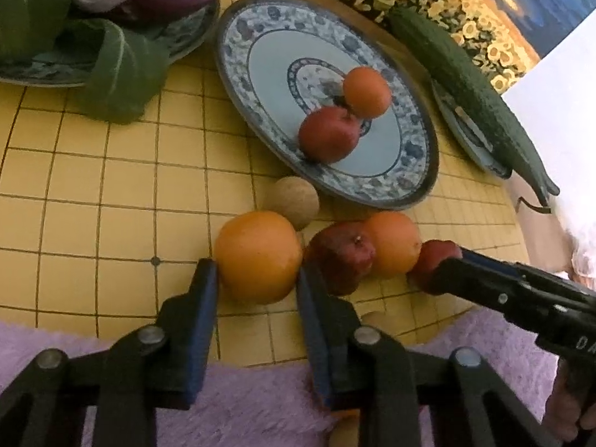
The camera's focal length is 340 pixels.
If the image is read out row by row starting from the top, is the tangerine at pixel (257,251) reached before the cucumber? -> no
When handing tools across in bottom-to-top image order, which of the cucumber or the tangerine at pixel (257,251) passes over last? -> the cucumber
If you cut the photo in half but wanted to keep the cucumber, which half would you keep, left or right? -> right
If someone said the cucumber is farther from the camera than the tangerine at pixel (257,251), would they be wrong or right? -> right
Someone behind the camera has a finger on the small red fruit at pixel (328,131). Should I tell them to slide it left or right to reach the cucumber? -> right
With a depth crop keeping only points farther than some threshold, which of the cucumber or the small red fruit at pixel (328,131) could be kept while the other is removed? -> the cucumber
